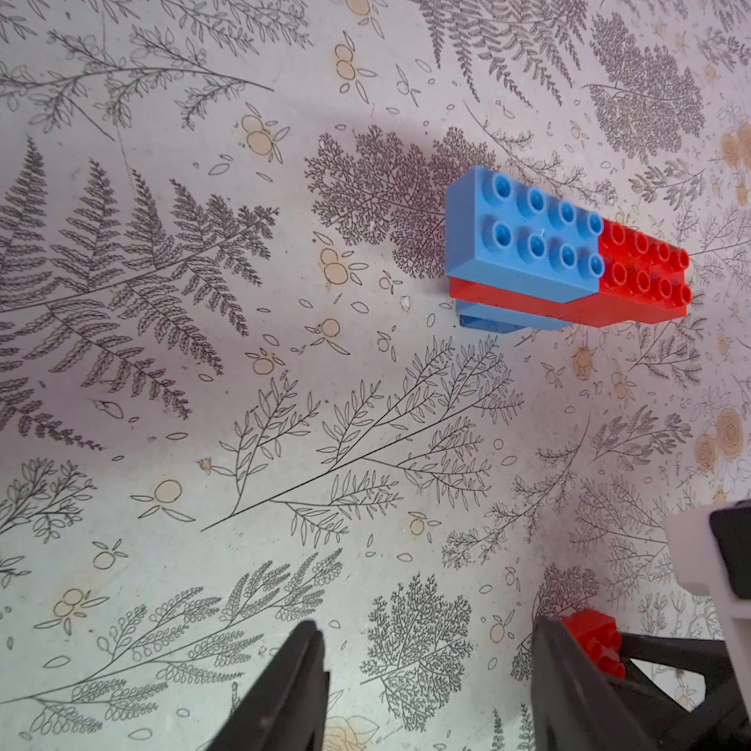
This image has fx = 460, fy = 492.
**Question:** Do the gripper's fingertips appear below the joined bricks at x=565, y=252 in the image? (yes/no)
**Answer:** Yes.

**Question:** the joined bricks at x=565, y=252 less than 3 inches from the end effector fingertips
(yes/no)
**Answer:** No.

